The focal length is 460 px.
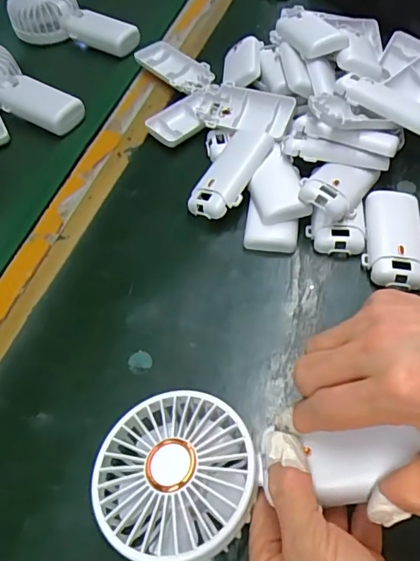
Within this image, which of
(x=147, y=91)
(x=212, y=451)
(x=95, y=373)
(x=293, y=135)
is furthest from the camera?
(x=147, y=91)

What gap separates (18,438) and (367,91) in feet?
1.277

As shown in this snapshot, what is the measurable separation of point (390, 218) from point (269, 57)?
23.1 cm

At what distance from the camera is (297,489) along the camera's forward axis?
0.216m

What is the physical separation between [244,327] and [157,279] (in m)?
0.082

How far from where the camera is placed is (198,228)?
1.314ft

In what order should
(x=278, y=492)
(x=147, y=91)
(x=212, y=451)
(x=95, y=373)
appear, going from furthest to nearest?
1. (x=147, y=91)
2. (x=95, y=373)
3. (x=212, y=451)
4. (x=278, y=492)

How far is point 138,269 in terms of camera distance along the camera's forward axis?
1.254 ft

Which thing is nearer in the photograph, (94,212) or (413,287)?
(413,287)

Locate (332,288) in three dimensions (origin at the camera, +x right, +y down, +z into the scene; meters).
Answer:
(0.095, 0.006, 0.354)

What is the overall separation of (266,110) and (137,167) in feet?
0.444

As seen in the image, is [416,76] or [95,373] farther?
[416,76]

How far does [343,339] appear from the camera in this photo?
23.0 cm

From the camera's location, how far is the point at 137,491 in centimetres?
24.6

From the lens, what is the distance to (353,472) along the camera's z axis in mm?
230

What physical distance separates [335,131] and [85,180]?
0.235 meters

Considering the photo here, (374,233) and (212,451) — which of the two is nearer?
(212,451)

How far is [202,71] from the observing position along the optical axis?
1.678 feet

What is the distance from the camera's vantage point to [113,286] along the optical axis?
0.373 meters

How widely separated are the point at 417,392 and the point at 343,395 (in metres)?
0.033

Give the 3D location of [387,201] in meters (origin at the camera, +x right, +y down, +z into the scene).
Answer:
(0.152, -0.068, 0.388)

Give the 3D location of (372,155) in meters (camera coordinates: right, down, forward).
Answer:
(0.140, -0.107, 0.386)

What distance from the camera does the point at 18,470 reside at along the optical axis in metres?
0.297
